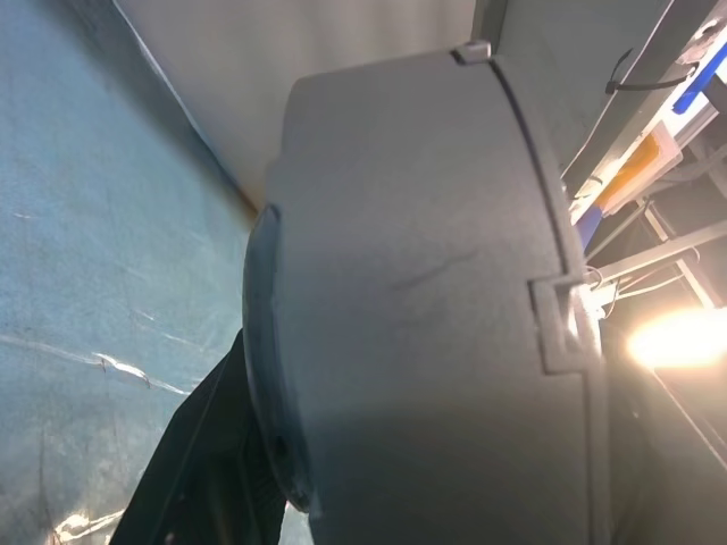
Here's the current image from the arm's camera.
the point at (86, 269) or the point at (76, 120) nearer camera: point at (86, 269)
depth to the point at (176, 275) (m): 0.385
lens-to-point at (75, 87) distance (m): 0.340
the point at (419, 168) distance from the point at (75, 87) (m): 0.383
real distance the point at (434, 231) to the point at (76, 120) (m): 0.353
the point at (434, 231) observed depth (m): 0.061
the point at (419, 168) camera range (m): 0.063
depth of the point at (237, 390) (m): 0.071
